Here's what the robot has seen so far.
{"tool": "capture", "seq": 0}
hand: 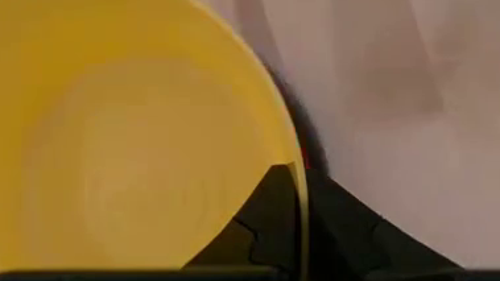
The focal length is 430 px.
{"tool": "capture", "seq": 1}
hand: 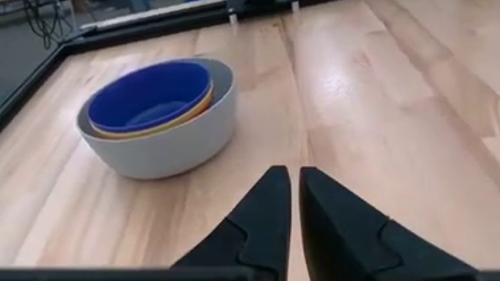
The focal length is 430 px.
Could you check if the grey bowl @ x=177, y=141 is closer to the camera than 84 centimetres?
yes
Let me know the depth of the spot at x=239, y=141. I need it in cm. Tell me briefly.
Roughly 43.3 centimetres from the viewpoint.
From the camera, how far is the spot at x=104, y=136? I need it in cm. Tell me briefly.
Around 38.0 centimetres.
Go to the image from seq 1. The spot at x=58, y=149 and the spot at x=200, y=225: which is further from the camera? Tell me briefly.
The spot at x=58, y=149 is deeper.
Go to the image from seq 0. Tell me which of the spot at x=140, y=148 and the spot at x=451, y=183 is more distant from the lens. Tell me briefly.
The farther one is the spot at x=451, y=183.
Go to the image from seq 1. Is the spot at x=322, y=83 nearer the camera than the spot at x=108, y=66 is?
yes
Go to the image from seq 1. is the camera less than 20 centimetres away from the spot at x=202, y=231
no
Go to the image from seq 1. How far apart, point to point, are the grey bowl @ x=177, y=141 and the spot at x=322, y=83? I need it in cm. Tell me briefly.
Somewhere around 20.6 centimetres.
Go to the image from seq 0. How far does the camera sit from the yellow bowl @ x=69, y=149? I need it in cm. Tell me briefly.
The camera is 15.2 centimetres from the yellow bowl @ x=69, y=149.
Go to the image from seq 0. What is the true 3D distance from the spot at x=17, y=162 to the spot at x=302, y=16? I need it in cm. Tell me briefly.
That's roughly 15.3 centimetres.
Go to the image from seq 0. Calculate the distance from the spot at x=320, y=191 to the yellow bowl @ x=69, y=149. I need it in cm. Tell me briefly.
approx 10.1 centimetres
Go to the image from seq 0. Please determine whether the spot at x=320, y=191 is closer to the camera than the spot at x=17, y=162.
yes
